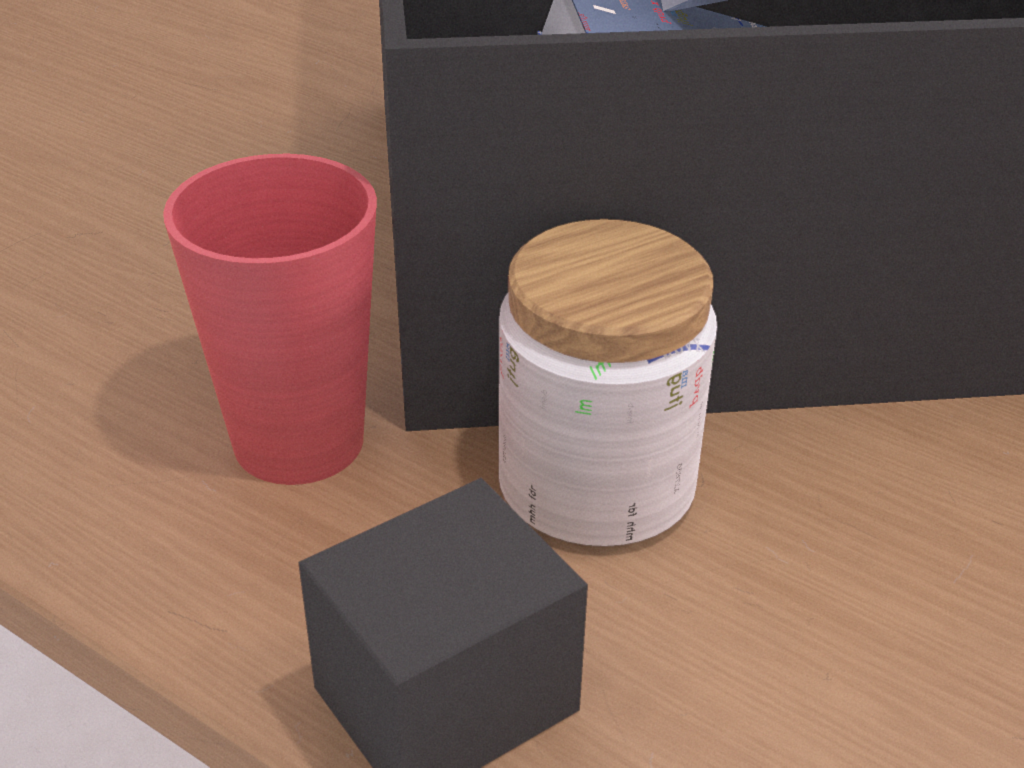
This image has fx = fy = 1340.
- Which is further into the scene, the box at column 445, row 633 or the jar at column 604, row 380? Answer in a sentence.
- Comparing how far the box at column 445, row 633 and the jar at column 604, row 380 are from the camera, the farther is the jar.
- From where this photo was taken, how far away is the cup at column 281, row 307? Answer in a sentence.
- The image puts the cup at column 281, row 307 at a depth of 46.8 cm.
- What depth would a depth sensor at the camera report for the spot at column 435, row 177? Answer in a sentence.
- The depth at the spot at column 435, row 177 is 48.5 cm.
